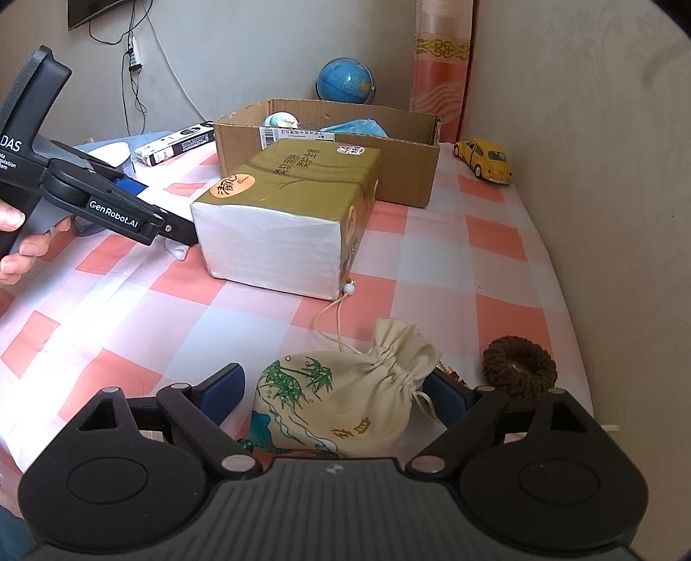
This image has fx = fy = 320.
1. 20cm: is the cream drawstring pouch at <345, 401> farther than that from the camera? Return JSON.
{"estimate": false}
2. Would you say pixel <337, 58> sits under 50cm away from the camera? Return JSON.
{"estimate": false}
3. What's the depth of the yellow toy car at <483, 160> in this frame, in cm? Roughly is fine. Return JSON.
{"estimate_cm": 35}
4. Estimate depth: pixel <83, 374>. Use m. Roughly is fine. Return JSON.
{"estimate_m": 0.15}
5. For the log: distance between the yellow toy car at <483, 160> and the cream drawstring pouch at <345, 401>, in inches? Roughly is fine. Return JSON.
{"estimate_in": 14}
